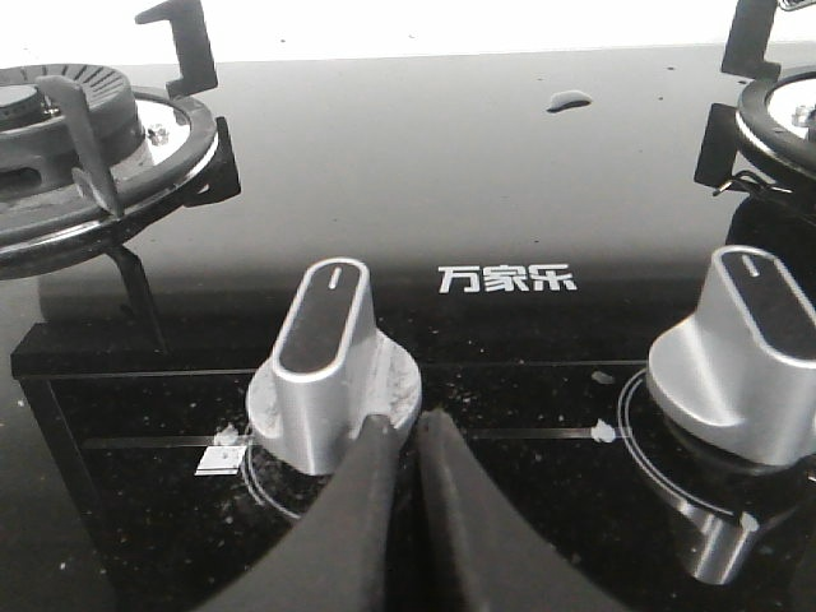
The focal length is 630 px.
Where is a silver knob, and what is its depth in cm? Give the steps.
Pixel: (732, 370)
Edges: (731, 246), (731, 451)
Size in the image = 451 − 246 = 205 px
Physical size ≈ 4.9 cm
Depth = focal length × physical size / size in the image = 630 × 4.9 / 205 = 15.1 cm
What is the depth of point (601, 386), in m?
0.178
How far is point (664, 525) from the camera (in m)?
0.142
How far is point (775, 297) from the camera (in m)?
0.140
